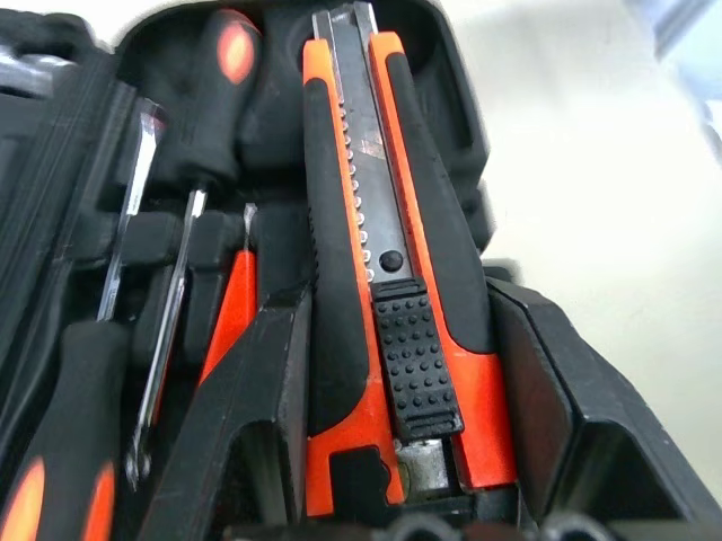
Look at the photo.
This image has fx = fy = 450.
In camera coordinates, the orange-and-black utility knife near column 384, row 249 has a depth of 4.0 inches.
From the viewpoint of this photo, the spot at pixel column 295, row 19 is 7.0 inches away.
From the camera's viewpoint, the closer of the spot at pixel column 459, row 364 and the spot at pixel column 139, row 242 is the spot at pixel column 459, row 364.
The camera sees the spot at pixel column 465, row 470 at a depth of 3.0 inches.
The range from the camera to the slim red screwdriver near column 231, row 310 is 4.6 inches.
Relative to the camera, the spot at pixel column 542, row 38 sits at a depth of 7.8 inches.
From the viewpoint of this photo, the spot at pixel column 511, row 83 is 7.3 inches away.
